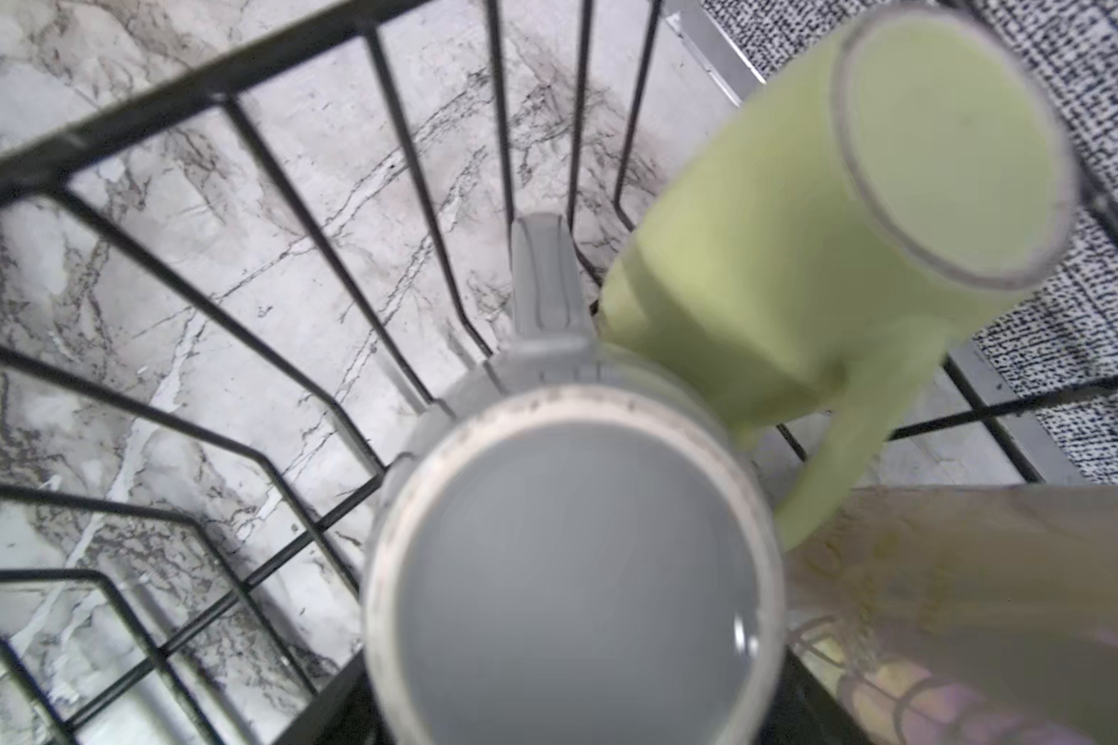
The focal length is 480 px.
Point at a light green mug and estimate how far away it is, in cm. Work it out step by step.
Location: (795, 268)
Opposite edges: (717, 133), (950, 348)
Apparent size = sqrt((950 - 717)^2 + (348 - 133)^2) = 317 px
Actual size: about 6.0 cm
Depth = focal length * actual size / apparent size = 480 * 6.0 / 317 = 9.1 cm
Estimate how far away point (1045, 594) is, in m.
0.093
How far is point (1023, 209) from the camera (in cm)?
8.5
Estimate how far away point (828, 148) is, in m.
0.080
